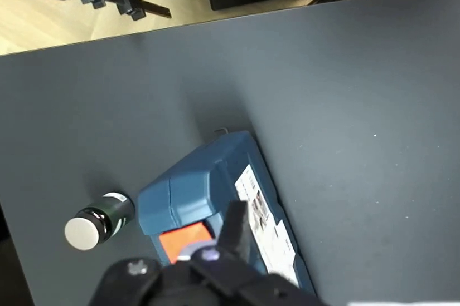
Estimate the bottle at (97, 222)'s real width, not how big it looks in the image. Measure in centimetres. 6.4cm
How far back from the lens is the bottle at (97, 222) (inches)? 25.4in
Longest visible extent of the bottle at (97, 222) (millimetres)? 131mm
